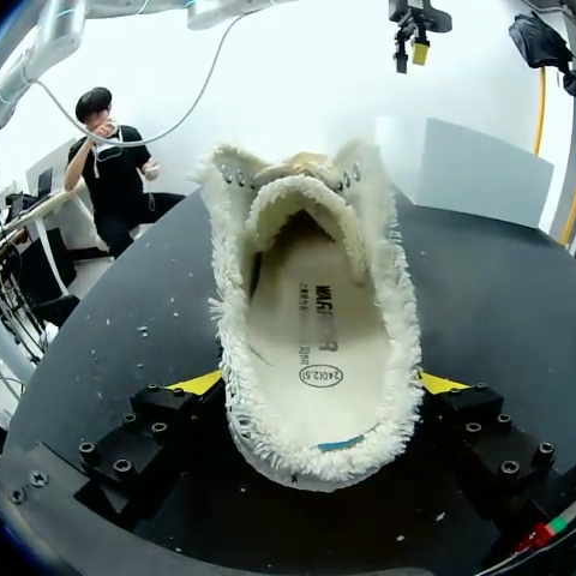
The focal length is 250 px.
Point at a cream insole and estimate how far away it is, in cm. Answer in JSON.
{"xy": [311, 337], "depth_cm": 11.2}
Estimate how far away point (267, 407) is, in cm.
7.3
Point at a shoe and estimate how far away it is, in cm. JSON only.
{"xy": [379, 299], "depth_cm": 9.3}
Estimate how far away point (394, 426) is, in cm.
6.8
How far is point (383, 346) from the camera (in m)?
0.10
